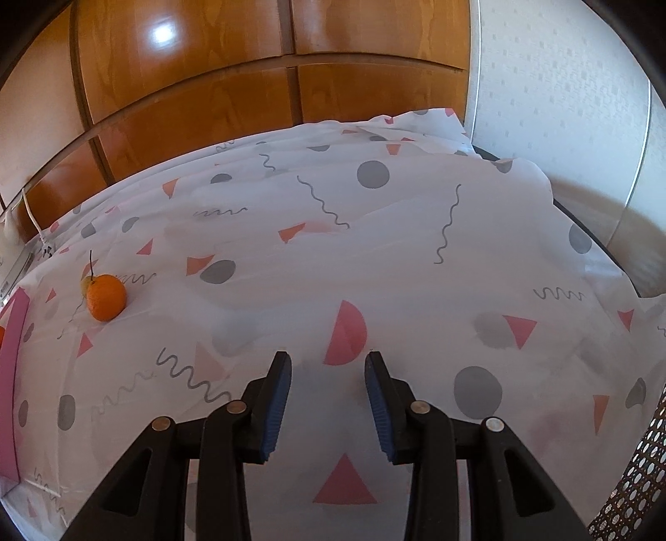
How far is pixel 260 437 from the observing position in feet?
0.217

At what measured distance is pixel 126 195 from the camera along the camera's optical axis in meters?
0.315

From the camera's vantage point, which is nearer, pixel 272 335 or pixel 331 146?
pixel 272 335

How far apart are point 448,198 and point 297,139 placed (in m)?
0.287

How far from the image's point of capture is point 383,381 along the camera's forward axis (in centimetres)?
9.3

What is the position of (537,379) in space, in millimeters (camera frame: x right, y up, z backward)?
(126, -54, -108)

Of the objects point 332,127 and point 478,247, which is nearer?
point 478,247

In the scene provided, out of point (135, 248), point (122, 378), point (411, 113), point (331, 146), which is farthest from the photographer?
point (411, 113)

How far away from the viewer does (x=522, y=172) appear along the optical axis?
18.1 centimetres

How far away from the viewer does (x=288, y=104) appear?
35.6 cm

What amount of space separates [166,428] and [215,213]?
0.238 meters

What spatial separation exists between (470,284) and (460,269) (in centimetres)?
1.5

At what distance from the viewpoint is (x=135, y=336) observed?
150 millimetres

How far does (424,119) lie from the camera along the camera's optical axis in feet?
1.067

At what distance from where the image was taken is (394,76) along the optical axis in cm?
34.5

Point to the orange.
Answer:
(106, 297)

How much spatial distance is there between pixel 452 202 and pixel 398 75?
0.364 meters

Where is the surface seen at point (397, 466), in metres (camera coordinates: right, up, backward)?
(0.032, -0.080, -0.093)
